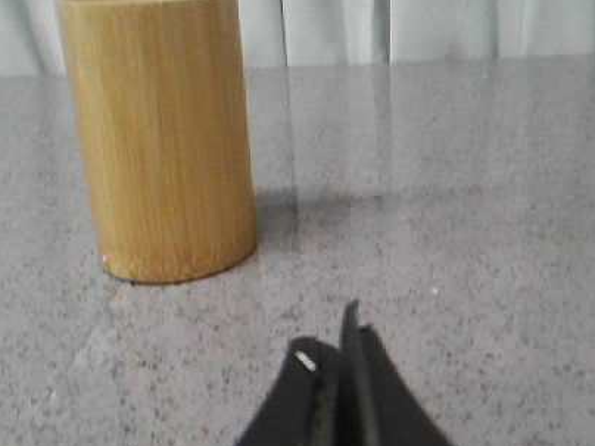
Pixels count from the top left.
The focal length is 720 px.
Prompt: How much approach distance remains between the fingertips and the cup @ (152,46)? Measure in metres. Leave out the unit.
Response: 0.209

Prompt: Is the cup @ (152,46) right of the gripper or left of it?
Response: left

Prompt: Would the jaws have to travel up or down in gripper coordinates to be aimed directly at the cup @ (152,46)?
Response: up

